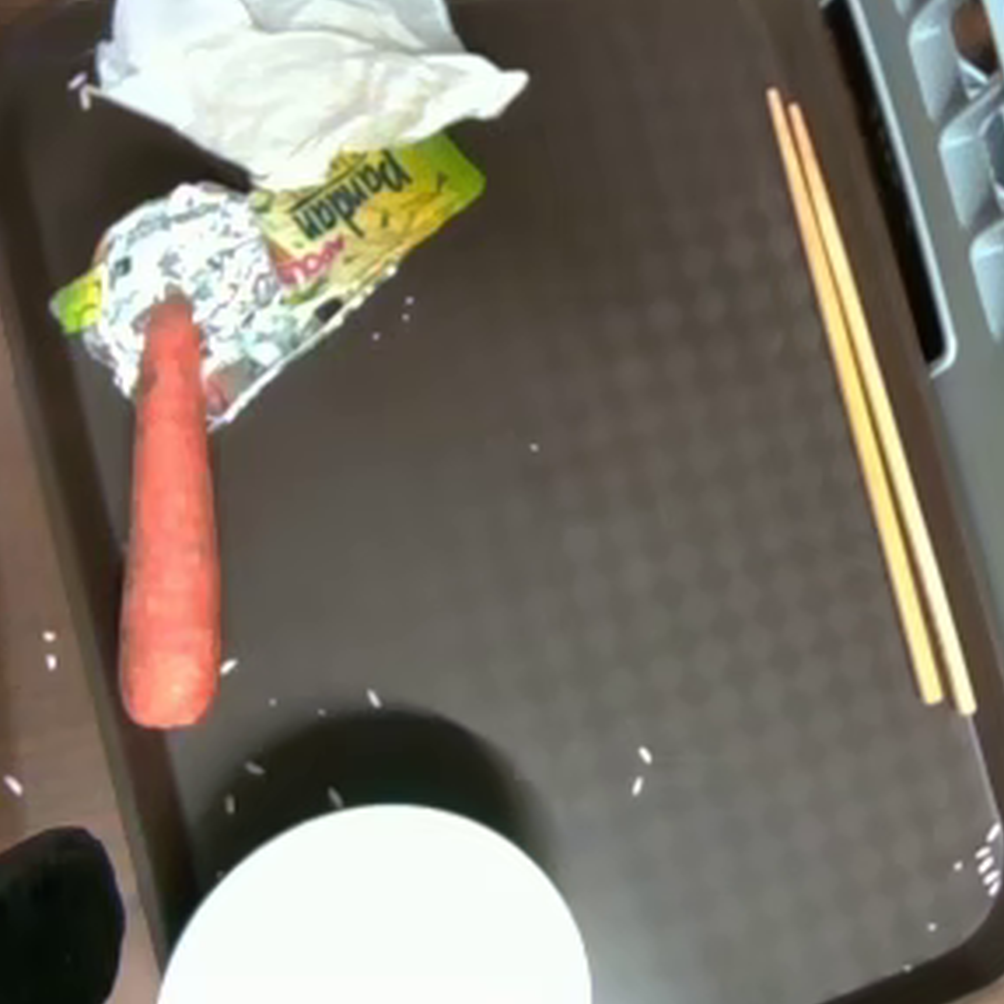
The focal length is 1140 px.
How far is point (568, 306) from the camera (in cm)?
40.5
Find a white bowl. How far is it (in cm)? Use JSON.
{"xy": [379, 977], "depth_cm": 35.1}
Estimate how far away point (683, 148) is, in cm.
42.3
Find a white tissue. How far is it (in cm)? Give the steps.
Pixel: (299, 64)
Opposite edges: (103, 45), (513, 97)
Size in pixels = sqrt((513 - 103)^2 + (97 - 45)^2) = 413 px
Real size ≈ 13.4 cm
Distance from the camera = focal length * real size / size in pixels = 1140 * 13.4 / 413 = 37.0 cm
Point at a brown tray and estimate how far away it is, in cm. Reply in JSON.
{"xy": [550, 540], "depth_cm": 39.3}
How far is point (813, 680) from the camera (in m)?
0.41
